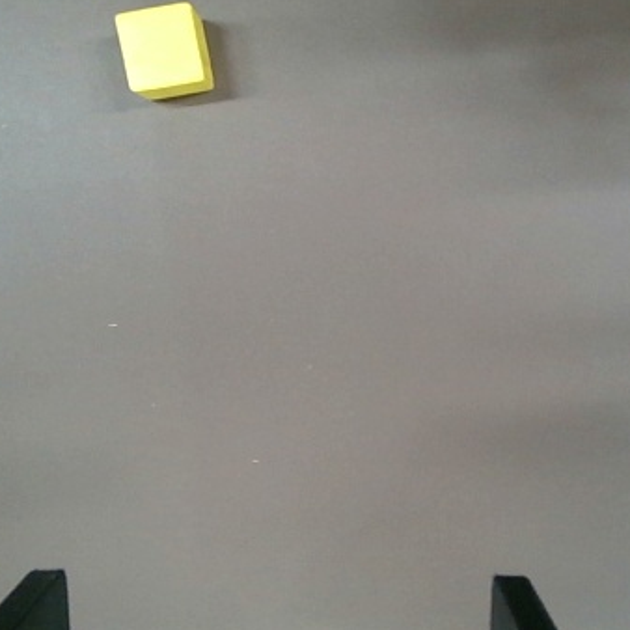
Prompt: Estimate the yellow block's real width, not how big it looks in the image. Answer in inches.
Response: 2.1 inches.

